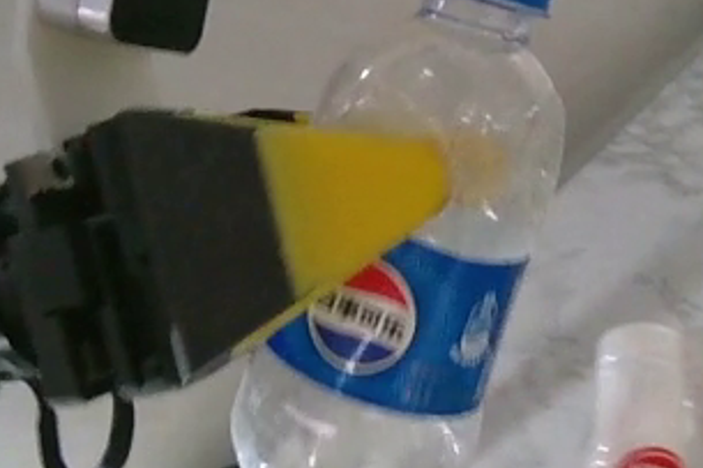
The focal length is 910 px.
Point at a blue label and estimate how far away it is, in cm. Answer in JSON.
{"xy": [409, 333], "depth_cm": 20.3}
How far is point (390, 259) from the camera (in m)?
0.20
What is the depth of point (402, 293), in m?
0.20
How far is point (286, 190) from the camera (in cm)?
18.1
